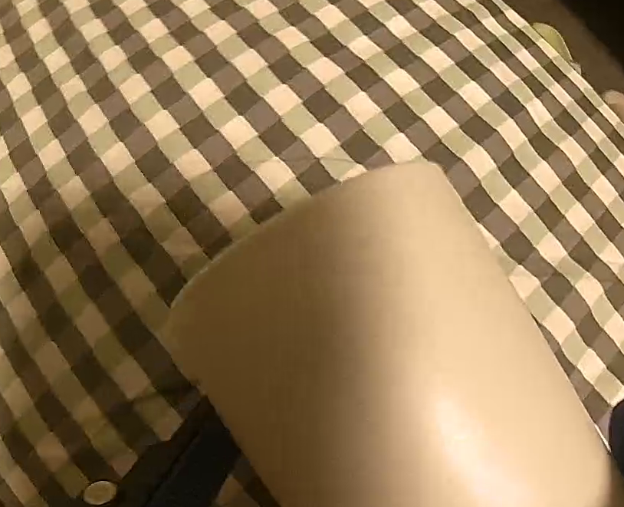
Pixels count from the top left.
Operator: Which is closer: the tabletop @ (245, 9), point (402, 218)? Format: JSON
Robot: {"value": "point (402, 218)"}
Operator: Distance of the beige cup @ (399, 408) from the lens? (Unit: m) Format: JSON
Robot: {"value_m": 0.068}
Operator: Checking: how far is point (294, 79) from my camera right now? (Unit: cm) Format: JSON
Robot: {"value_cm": 16.0}
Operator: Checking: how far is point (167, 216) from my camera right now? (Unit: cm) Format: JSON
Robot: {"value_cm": 14.5}
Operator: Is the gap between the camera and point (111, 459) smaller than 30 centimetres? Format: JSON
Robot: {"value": true}
